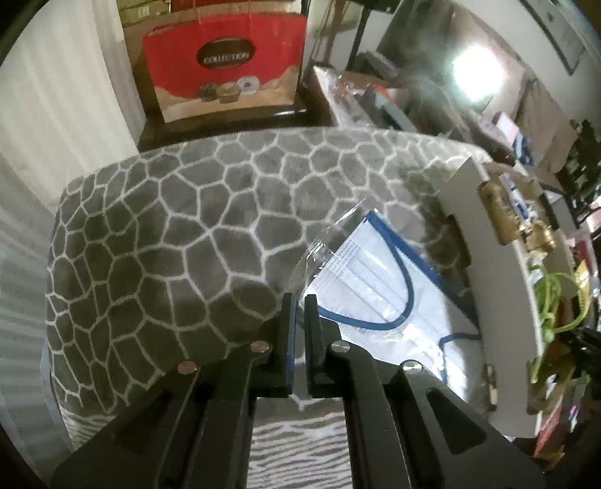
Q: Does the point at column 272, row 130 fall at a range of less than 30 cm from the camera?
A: yes
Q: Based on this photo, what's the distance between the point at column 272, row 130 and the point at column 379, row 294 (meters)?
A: 0.168 m
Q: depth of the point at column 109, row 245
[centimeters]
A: 13.7 cm
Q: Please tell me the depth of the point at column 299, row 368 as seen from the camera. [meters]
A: 0.125 m
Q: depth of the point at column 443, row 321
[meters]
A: 0.147 m
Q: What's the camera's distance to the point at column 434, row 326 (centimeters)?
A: 14.4 cm
